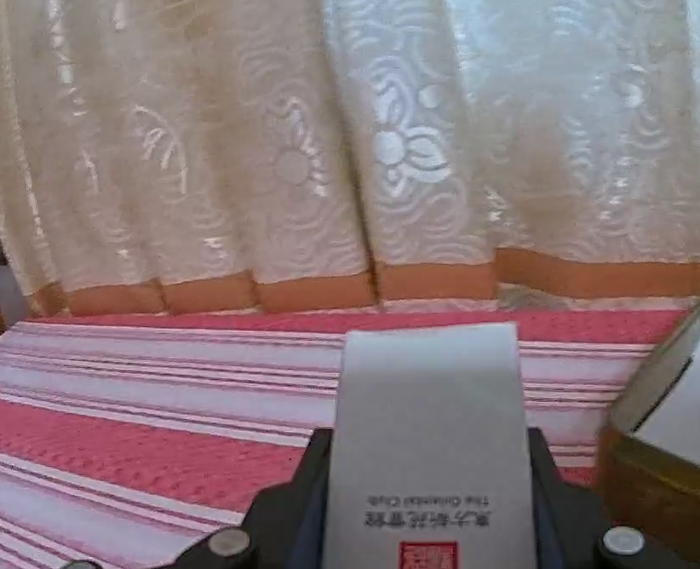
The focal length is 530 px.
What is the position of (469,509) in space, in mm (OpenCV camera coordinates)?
(21, 42, 89)

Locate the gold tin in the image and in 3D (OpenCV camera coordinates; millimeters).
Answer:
[697, 497], at (121, 76, 143)

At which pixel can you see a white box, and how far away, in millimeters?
(429, 497), 92 millimeters

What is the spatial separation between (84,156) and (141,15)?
0.125 m

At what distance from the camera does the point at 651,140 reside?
0.290 metres

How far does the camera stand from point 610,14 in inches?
10.30

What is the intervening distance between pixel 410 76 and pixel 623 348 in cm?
22.4

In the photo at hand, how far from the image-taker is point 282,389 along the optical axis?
320 millimetres

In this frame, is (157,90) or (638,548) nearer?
(638,548)

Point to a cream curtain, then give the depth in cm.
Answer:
(442, 28), 29.0 cm

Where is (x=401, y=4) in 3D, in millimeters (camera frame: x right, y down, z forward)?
(25, -167, 278)

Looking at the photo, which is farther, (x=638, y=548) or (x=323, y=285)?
(x=323, y=285)

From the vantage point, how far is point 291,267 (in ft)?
1.295

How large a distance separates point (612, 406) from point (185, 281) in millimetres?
349

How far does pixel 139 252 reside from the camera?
425mm

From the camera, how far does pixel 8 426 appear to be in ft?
1.014

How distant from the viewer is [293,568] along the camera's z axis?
0.075 metres

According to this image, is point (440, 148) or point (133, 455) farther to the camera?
point (440, 148)

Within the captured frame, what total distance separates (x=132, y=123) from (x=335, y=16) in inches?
7.21

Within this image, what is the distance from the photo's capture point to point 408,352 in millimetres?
115

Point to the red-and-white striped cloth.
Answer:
(101, 454)
